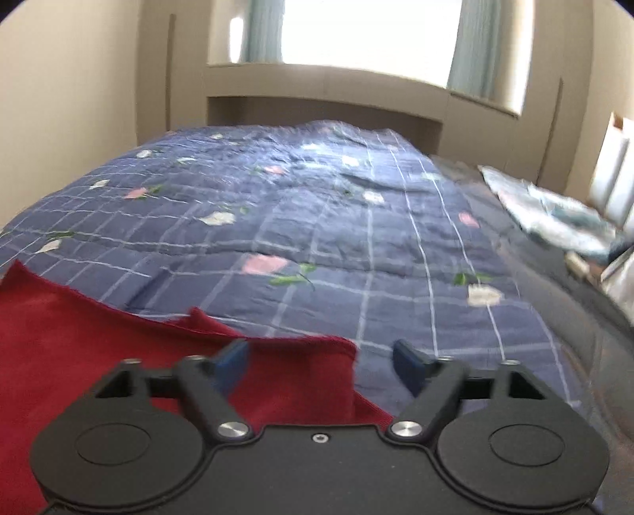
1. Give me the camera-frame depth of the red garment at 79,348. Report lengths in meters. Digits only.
0.175
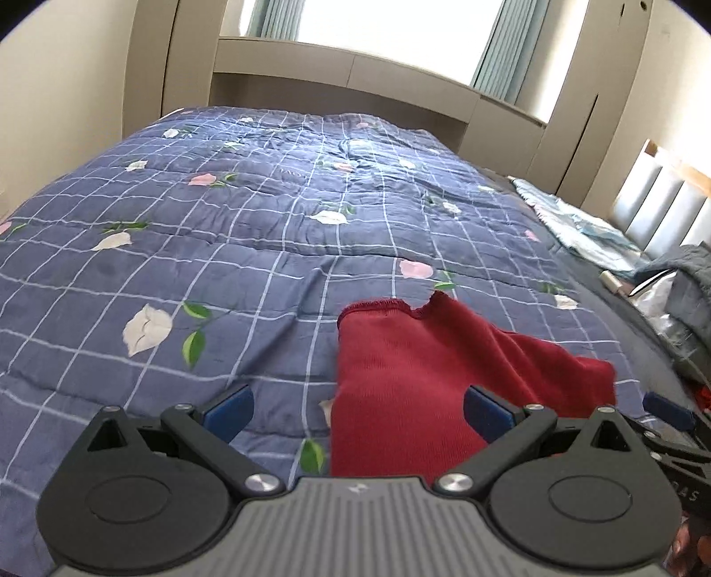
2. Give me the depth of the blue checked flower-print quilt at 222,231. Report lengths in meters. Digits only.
0.362
